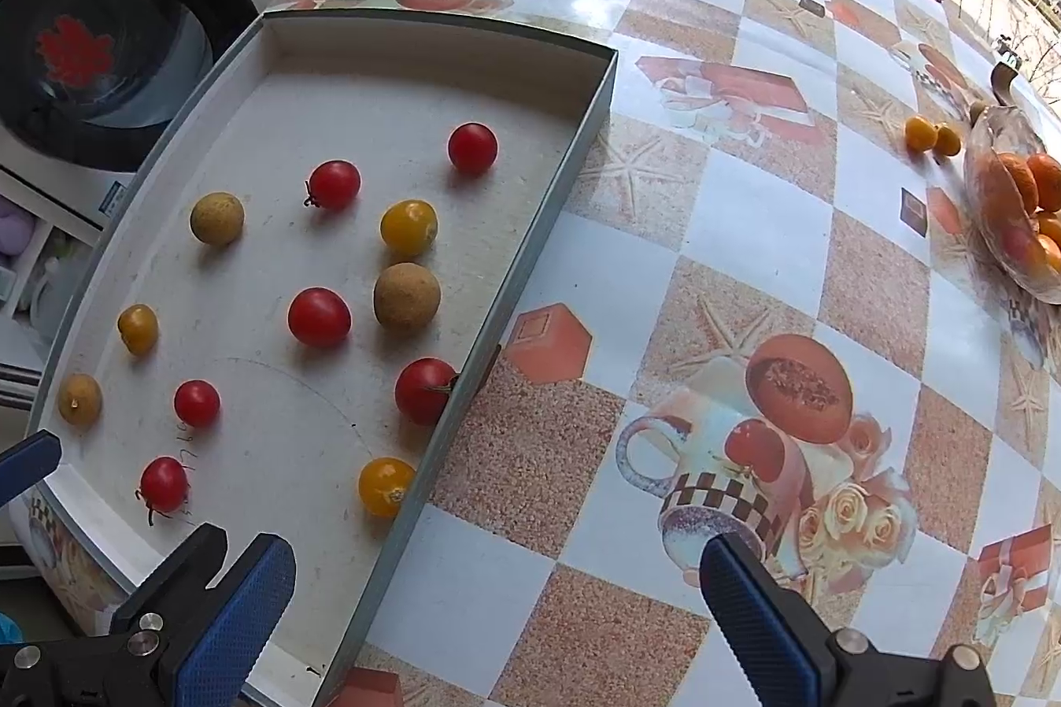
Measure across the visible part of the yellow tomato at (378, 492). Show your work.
Real size ≈ 2.1 cm
Endpoints: (369, 514), (394, 457)
Size in pixels = √((394 − 369)² + (514 − 457)²) = 62 px
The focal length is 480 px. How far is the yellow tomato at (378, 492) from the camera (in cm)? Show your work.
Depth = focal length × real size / size in pixels = 480 × 2.1 / 62 = 16.3 cm
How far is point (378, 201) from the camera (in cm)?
19.2
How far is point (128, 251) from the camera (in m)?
0.20
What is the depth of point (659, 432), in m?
0.17
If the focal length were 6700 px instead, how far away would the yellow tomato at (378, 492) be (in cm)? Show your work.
Depth = focal length × real size / size in pixels = 6700 × 2.1 / 62 = 226.9 cm
